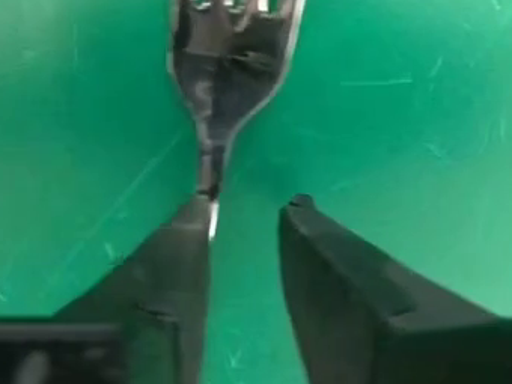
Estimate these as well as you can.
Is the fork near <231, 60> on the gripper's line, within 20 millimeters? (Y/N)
N.
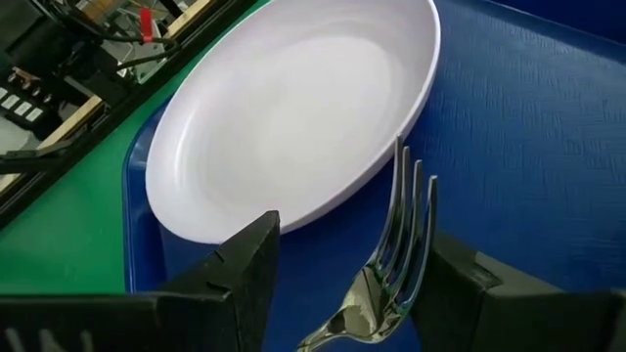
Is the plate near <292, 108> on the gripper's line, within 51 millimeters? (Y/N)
Y.
